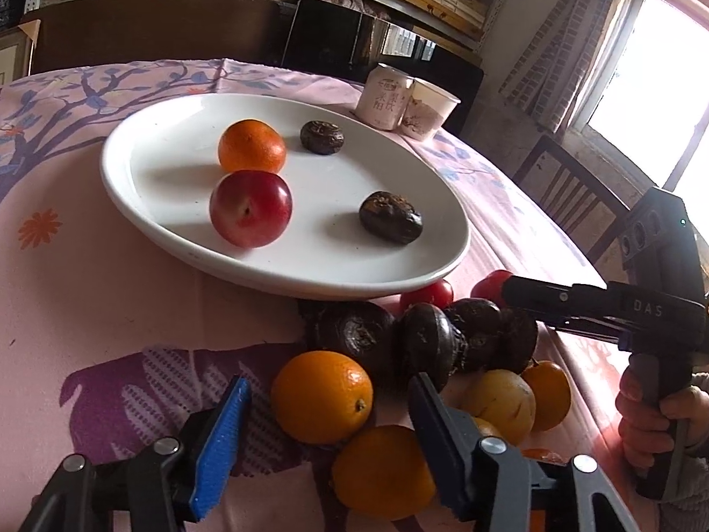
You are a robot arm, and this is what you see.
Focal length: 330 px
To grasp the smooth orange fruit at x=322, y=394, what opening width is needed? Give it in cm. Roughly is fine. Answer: About 4 cm.
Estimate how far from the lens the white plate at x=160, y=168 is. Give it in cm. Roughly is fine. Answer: About 19 cm.
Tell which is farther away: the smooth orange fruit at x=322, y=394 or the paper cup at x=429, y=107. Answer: The paper cup.
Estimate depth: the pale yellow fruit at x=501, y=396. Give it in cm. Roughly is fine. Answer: About 13 cm.
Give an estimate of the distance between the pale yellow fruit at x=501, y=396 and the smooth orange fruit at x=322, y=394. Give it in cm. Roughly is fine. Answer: About 8 cm.
